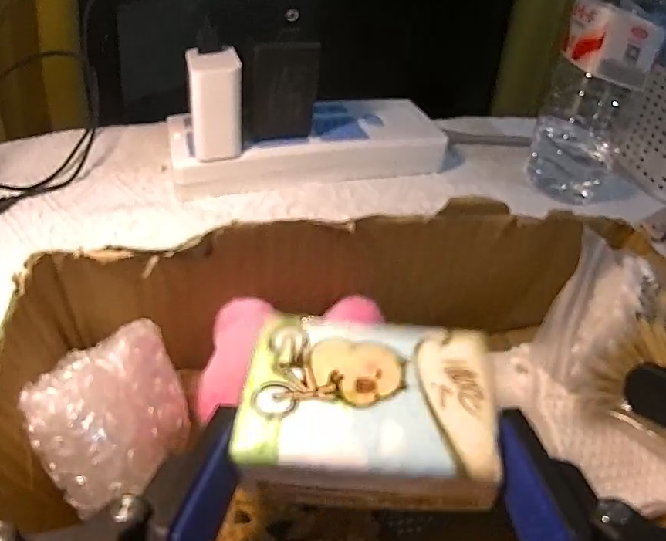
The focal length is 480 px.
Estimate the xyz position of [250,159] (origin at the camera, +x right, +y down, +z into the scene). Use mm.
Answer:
(-50, -67, 275)

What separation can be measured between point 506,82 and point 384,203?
0.724m

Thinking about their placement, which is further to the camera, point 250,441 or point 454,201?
point 454,201

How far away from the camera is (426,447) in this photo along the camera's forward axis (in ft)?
0.324

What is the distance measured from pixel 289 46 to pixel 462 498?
24.1 centimetres

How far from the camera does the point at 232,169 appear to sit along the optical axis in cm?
27.5

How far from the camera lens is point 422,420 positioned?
103 millimetres

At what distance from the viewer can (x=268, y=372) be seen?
0.364ft

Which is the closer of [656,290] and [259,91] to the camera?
[656,290]

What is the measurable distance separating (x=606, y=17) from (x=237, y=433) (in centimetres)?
30.9

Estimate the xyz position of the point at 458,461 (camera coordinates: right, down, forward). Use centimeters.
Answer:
(2.8, 4.2, 9.6)

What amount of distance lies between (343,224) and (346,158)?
0.481 ft

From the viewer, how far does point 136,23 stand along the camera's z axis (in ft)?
1.916

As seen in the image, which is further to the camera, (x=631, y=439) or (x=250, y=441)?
(x=631, y=439)

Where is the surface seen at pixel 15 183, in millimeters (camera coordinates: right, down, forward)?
(-216, -62, 266)

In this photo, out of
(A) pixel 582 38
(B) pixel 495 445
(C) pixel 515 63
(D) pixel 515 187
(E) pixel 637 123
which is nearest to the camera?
(B) pixel 495 445

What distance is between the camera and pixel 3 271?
0.218 metres

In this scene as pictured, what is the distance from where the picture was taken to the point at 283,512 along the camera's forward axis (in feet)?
0.397

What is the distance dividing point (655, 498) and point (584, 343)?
57mm

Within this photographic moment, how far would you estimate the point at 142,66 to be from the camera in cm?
63.8

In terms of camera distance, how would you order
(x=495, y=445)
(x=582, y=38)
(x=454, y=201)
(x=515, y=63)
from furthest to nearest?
(x=515, y=63), (x=582, y=38), (x=454, y=201), (x=495, y=445)

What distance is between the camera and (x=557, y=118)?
30.1 centimetres
